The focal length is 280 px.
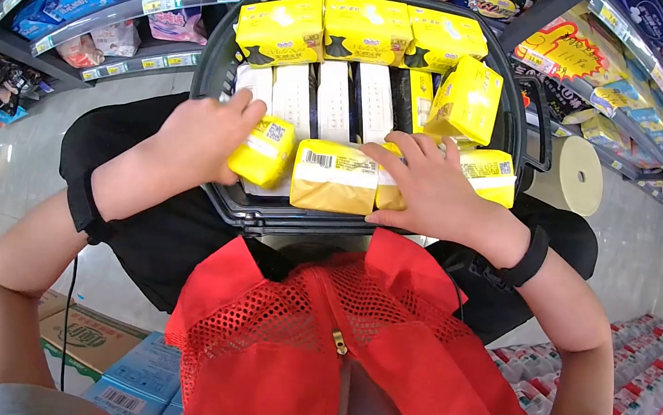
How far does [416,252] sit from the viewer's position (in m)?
0.338

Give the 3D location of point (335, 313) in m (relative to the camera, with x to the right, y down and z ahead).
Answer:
(0.004, 0.103, 0.264)

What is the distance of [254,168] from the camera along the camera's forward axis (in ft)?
0.892

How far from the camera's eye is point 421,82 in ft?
1.361

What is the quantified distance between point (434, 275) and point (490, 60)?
0.364 metres

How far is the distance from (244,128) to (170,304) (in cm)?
26.7

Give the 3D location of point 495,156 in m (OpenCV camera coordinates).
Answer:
(0.205, -0.066, 0.306)

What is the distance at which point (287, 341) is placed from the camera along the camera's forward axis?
0.205 meters

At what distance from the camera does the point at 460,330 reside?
0.255 meters

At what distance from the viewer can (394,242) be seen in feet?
1.092

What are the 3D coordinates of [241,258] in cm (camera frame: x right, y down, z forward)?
(-9.9, 5.5, 29.5)

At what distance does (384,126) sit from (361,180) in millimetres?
162

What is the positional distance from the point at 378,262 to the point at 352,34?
0.987ft

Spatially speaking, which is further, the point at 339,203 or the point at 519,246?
the point at 339,203

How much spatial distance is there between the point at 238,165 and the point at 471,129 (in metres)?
0.292

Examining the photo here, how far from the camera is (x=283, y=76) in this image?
16.57 inches

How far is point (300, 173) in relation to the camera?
0.948 feet

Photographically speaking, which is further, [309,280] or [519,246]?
[309,280]

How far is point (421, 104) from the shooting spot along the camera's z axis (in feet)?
1.374

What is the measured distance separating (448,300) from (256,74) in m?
0.452
